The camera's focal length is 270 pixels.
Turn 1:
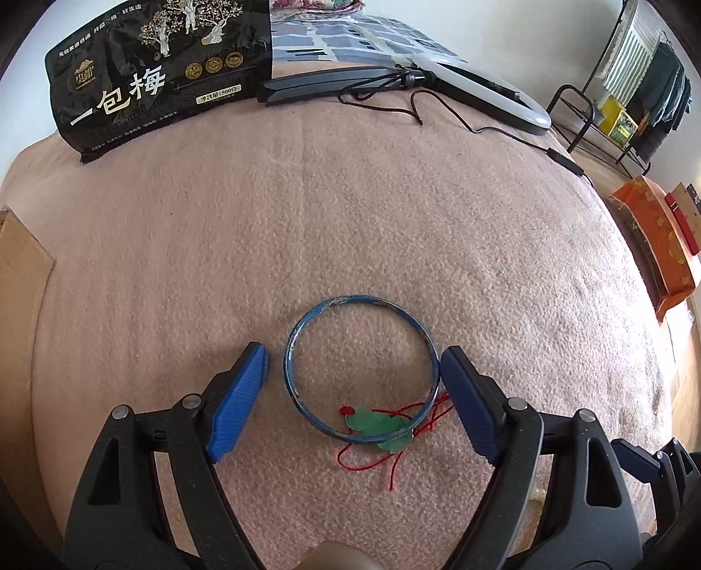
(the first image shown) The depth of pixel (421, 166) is 0.190 m.
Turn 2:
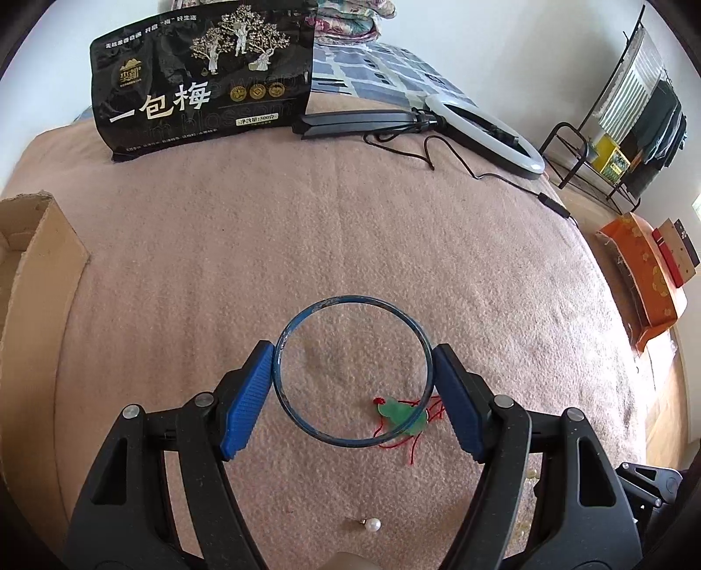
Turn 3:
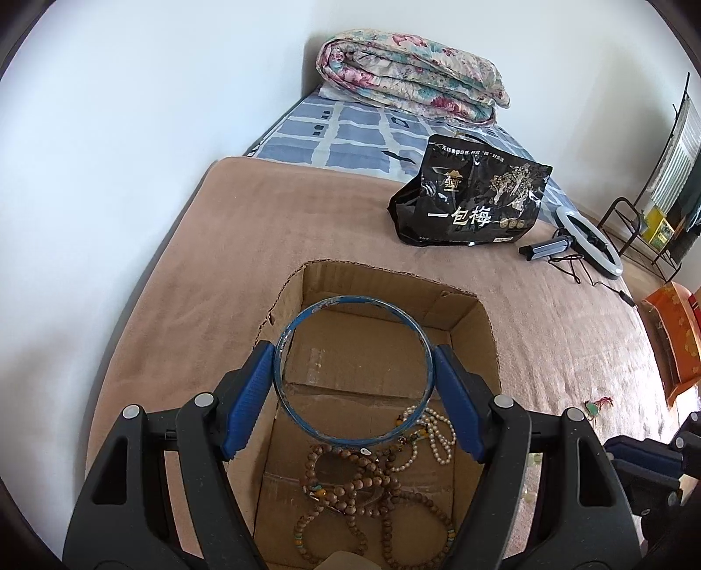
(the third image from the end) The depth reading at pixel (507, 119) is 0.271 m.
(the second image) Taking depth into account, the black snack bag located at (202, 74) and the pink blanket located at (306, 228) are 0.195 m apart.
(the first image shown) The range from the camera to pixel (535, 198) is 0.201 m.
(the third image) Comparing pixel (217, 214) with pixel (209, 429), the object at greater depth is pixel (217, 214).
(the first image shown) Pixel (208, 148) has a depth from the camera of 0.174 m.
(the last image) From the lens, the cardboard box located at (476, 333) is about 0.219 m away.
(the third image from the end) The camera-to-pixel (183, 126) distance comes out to 0.189 m.
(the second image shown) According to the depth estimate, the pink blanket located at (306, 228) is 0.192 m from the camera.
